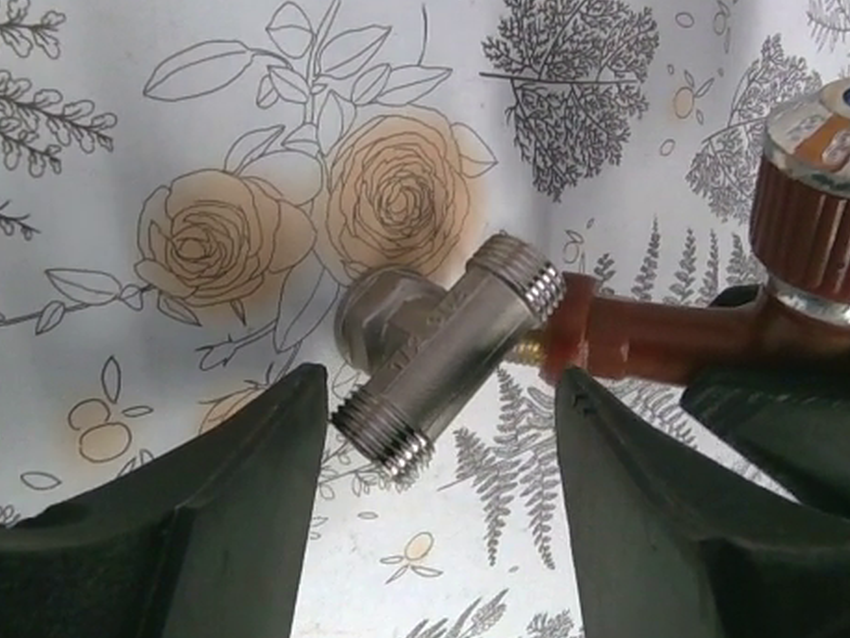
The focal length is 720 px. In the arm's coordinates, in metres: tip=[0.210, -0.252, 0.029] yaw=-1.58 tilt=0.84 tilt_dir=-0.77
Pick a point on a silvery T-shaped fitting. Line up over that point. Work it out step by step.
Silvery T-shaped fitting: pixel (457, 334)
Going straight down, the gripper lands at: (436, 379)
Gap right in the image ~ -0.001 m
Gap up in the image ~ 0.013 m
Image right, in the arm's axes = (cos(yaw), sin(yaw)) = (cos(-1.58), sin(-1.58)) = (-0.009, -1.000)
Image up, in the arm's axes = (-sin(yaw), cos(yaw)) = (1.000, -0.009)
Move = gap right * image right + gap up * image up = -0.001 * (-0.009, -1.000) + 0.013 * (1.000, -0.009) = (0.013, 0.001) m
Target = tip + move = (0.210, -0.252) + (0.013, 0.001) = (0.223, -0.251) m
Distance to move = sqrt(0.013**2 + 0.001**2) = 0.013 m
Lined up already (within 0.02 m)? 0.013 < 0.02, so yes
